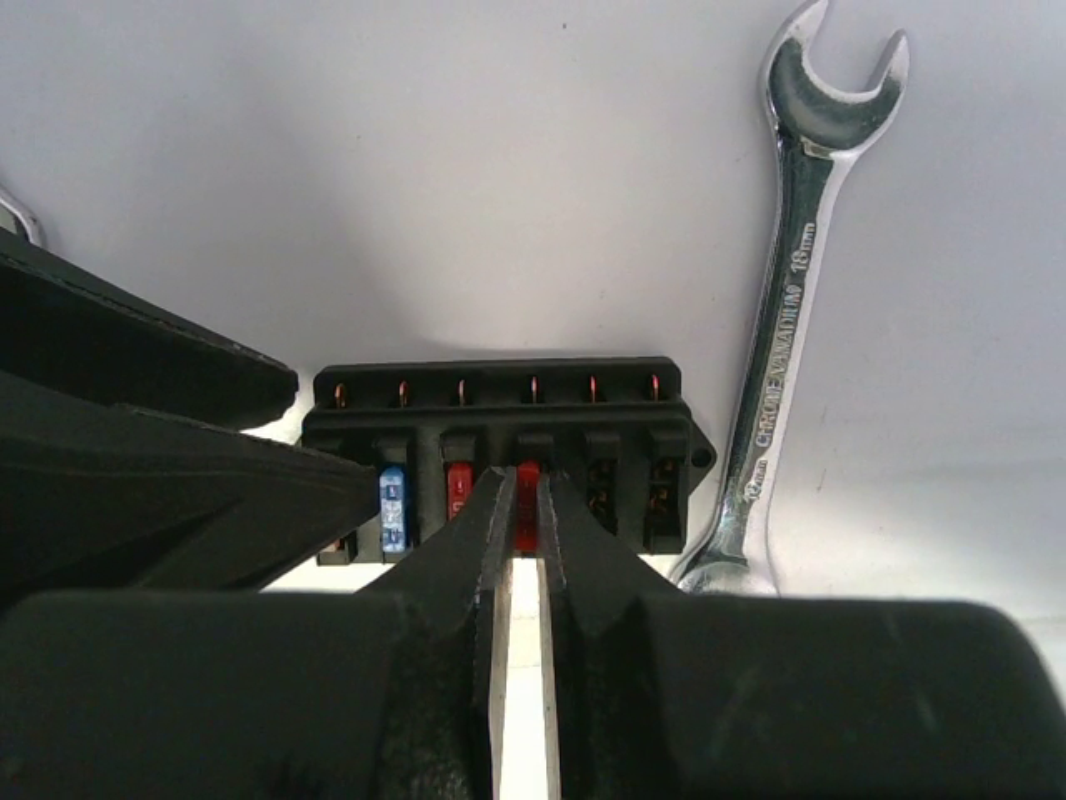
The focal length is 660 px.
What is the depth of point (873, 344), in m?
0.176
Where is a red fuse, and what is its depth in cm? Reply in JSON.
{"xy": [527, 470], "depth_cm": 14.4}
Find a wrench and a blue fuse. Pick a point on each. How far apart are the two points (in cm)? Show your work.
Wrench: at (823, 125), depth ≈ 15.6 cm
Blue fuse: at (393, 482), depth ≈ 14.8 cm
Gap across the image ≈ 13.2 cm
Depth gap = 15.6 − 14.8 = 0.8 cm
Straight-line distance = √(gap across the image² + depth gap²) = √(13.2² + 0.8²) = 13.2 cm
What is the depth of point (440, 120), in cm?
15.7
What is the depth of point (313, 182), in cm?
16.0
